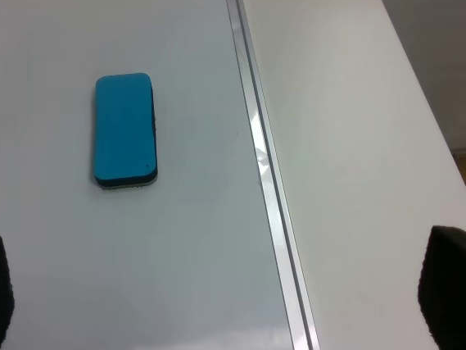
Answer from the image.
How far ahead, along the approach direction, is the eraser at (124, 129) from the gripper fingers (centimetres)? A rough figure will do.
30 centimetres
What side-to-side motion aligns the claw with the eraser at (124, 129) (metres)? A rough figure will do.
left 0.06 metres
